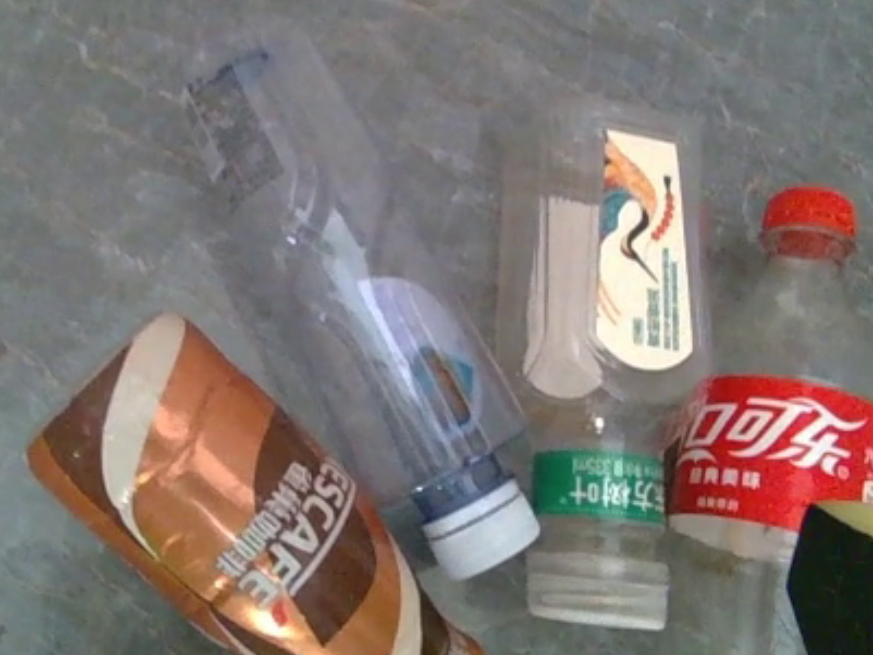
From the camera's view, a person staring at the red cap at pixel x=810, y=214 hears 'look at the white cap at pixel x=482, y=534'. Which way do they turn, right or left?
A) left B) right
A
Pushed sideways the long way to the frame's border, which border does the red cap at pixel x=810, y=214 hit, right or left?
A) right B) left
B
